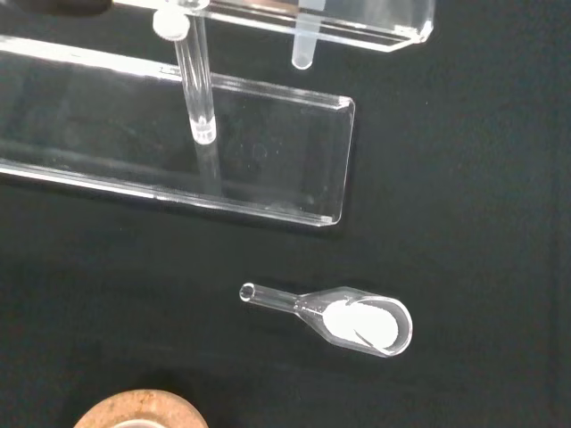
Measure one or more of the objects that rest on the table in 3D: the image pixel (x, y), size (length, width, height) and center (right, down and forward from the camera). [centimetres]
1. clear glass scoop: [351, 318]; [10.4, 3.3, 2.1]; [2.4, 6.0, 33.3] cm

